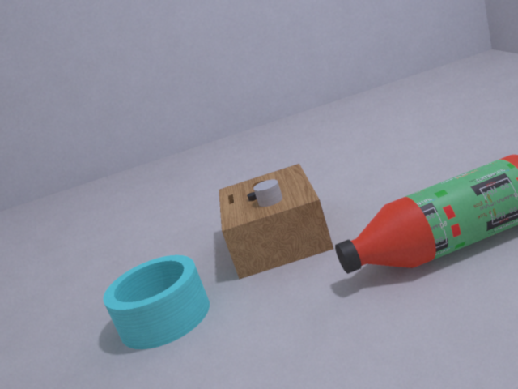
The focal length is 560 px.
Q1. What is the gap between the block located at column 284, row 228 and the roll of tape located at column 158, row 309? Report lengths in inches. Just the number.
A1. 1.6

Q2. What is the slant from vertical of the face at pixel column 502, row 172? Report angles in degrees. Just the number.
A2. 65

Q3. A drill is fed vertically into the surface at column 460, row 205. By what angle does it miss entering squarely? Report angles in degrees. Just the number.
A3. 52

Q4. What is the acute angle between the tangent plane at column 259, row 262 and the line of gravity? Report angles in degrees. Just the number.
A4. 0

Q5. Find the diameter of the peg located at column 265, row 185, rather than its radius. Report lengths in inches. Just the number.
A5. 1.1

